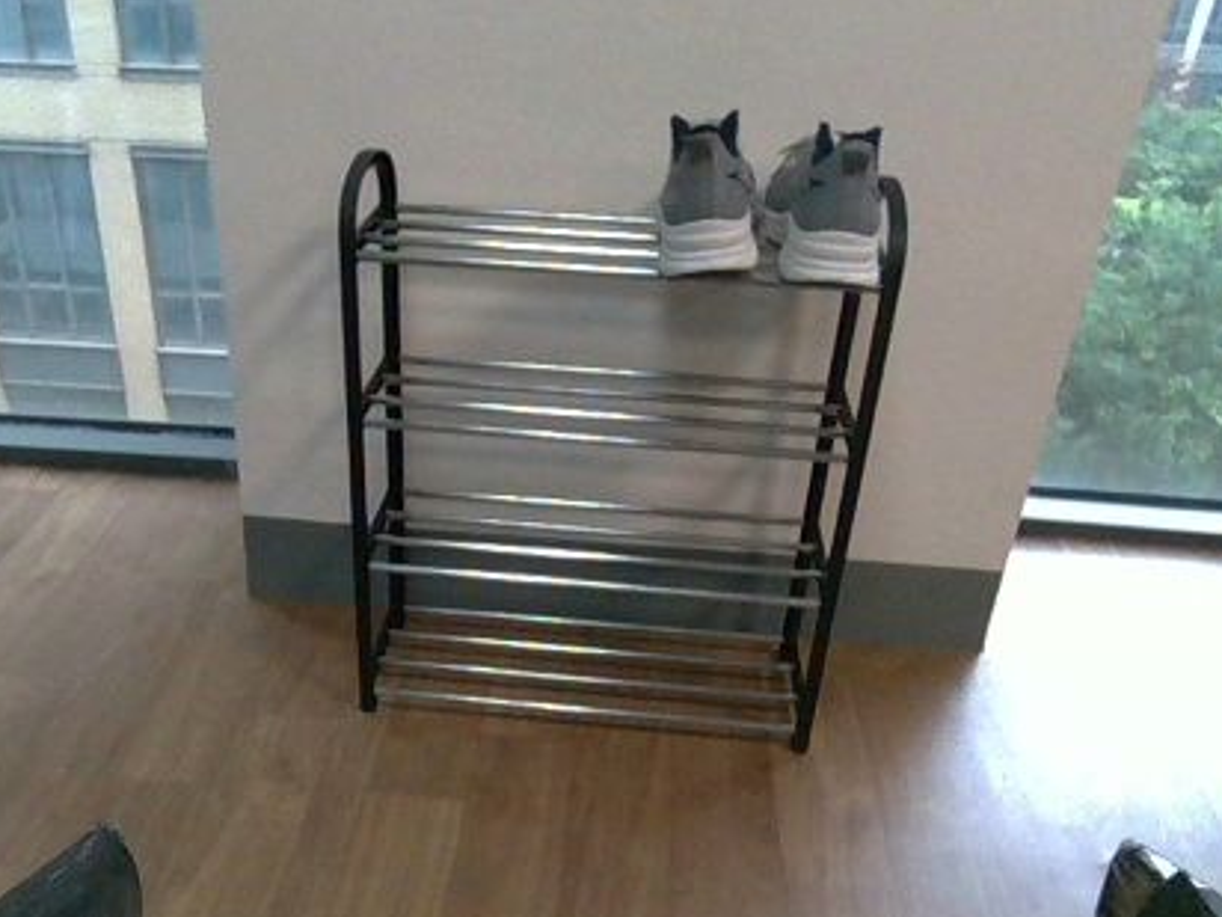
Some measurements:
To grasp the grey knit sneaker at [704, 221], what opening width is needed? No need to be exact. -> ~8 centimeters
whats closer to the camera the shoe rack or the grey knit sneaker at [704, 221] -> the grey knit sneaker
Along whichever side is longest, how long is the grey knit sneaker at [704, 221]? No need to be exact. -> ~12 centimeters
Give an estimate of the distance between the shoe rack at [573, 642] and the grey knit sneaker at [704, 221]. No need to be exact. -> ~51 centimeters
